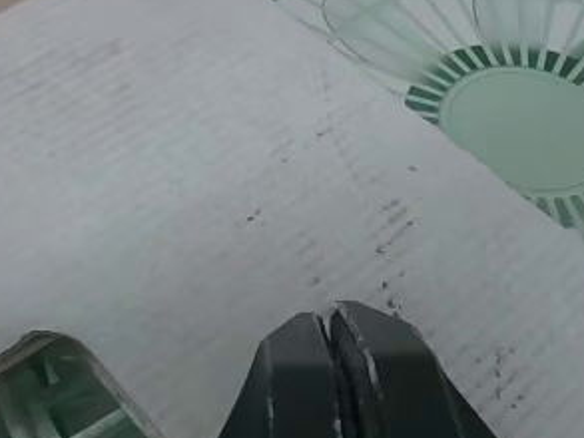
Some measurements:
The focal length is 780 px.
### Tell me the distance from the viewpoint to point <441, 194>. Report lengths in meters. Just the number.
0.121

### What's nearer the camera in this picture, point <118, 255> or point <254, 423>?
point <254, 423>

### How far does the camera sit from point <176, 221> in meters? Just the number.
0.114

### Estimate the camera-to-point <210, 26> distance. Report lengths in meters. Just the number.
0.141

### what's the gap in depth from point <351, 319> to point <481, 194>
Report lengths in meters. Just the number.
0.026

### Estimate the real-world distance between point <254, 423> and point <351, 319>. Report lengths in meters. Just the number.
0.026

